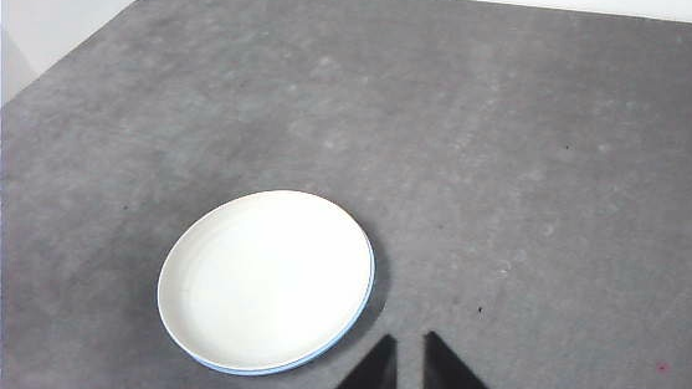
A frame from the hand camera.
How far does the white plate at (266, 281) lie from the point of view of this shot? 55.6 centimetres
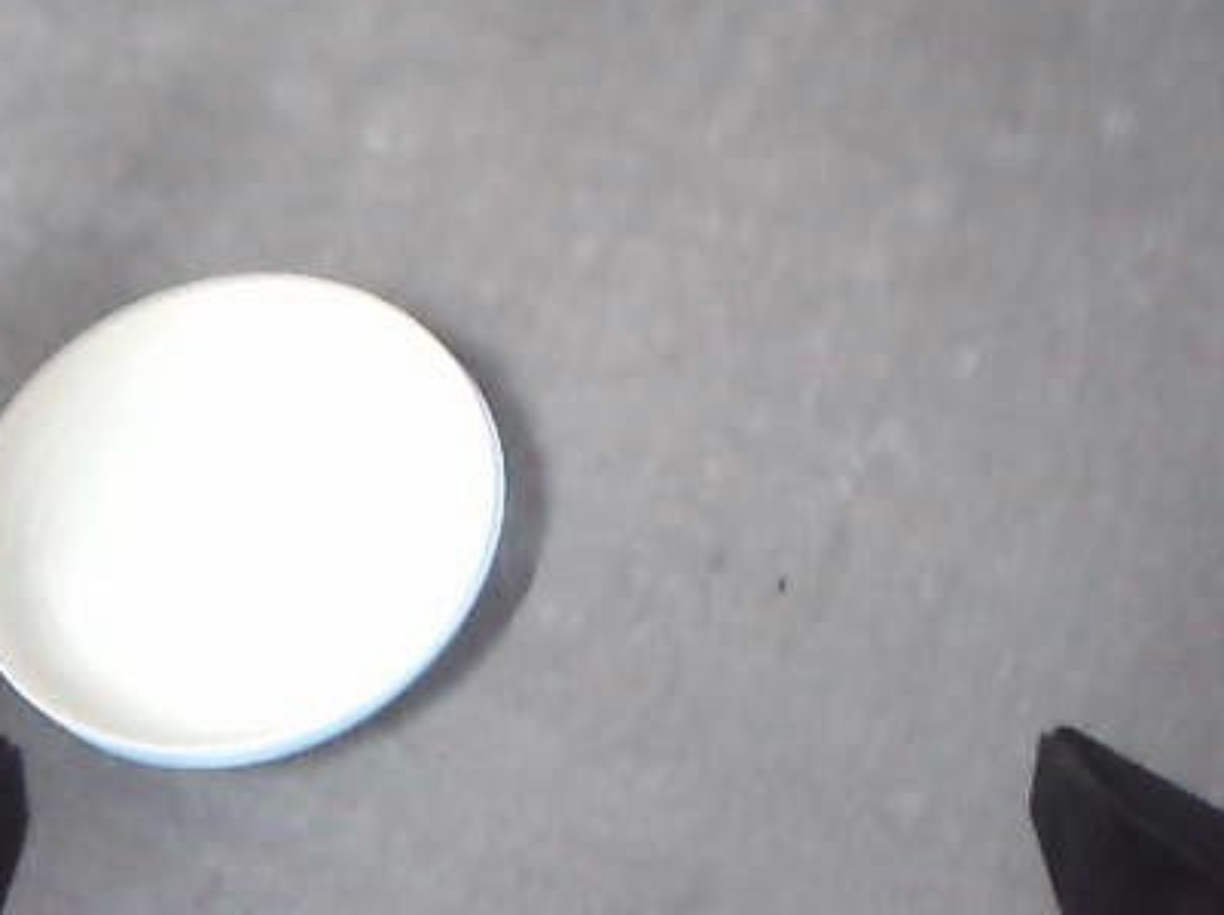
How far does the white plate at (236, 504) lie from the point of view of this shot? 53.9 centimetres
